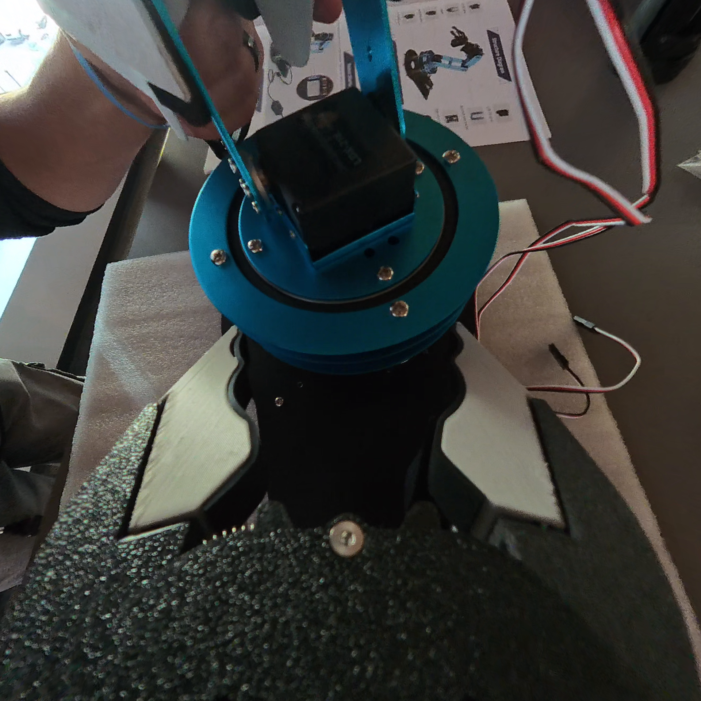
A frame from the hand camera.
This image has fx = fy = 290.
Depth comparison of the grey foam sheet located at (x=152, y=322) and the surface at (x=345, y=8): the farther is the grey foam sheet located at (x=152, y=322).
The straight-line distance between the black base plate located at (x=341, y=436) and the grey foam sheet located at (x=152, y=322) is six inches.
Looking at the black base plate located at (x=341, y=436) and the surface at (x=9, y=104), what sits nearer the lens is the black base plate located at (x=341, y=436).
